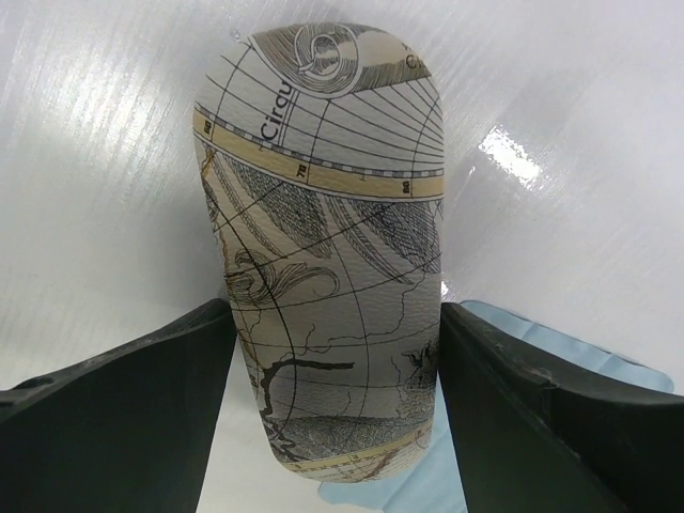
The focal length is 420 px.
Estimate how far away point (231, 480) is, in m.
0.20
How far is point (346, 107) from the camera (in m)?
0.10
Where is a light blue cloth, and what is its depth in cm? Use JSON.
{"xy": [421, 491], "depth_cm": 22.7}
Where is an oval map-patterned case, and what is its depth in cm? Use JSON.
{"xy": [316, 122], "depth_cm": 9.7}
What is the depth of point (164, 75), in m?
0.11
